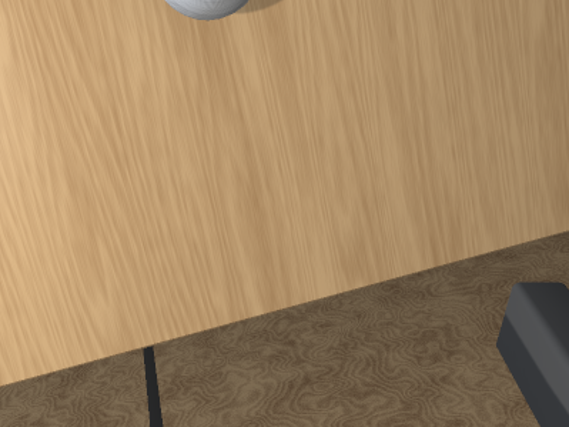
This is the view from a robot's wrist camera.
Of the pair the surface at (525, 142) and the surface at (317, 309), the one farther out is the surface at (317, 309).
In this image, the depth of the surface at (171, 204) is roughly 45.3 cm.
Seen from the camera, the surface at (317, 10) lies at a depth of 44.8 cm.
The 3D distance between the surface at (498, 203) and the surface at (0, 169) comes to 35.6 cm.
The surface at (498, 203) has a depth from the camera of 51.3 cm.
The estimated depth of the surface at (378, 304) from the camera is 110.0 cm.
